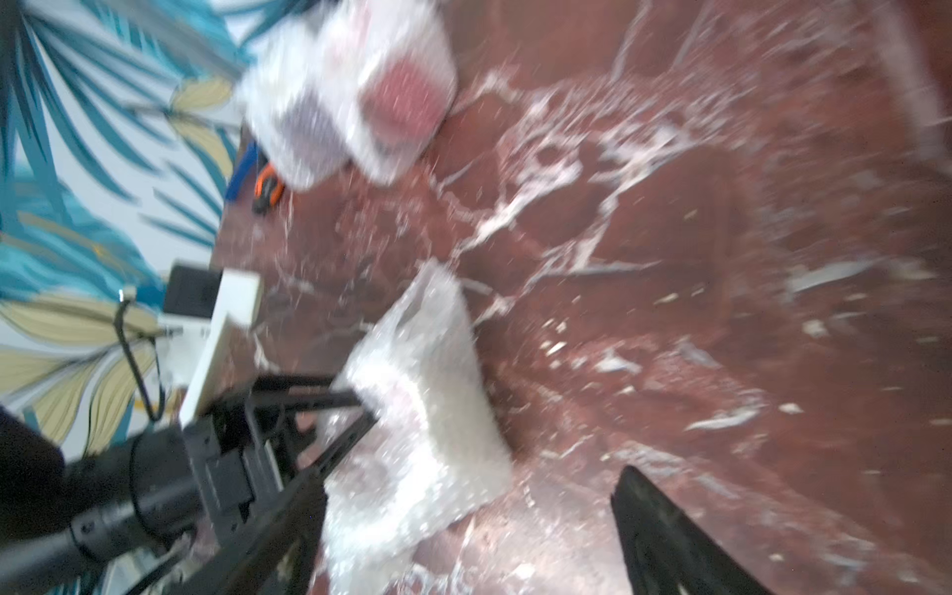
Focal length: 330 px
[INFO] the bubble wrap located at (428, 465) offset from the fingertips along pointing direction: 6 cm.
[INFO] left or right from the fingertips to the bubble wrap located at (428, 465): Left.
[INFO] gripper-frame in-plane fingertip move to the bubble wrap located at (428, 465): Left by 2 cm / down by 7 cm.
